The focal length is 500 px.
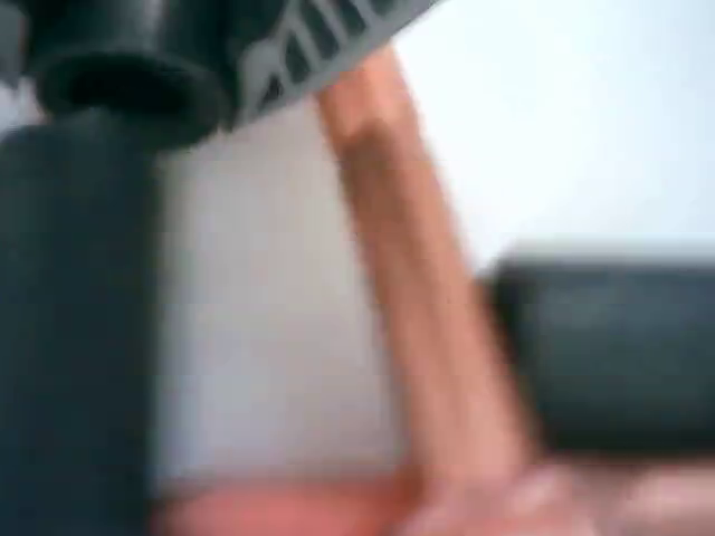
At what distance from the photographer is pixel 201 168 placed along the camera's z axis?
0.128m

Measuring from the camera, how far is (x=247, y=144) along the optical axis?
125mm

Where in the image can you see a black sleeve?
(78, 324)

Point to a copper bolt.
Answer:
[413, 303]

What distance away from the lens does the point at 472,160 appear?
12.9 cm

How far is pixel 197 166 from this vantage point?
0.128 metres

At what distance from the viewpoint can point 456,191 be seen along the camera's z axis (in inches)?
5.19

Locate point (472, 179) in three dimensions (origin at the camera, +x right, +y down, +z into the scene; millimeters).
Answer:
(27, -23, 131)

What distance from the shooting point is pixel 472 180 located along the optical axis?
0.429ft

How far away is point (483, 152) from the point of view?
128 millimetres

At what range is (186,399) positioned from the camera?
0.158 m
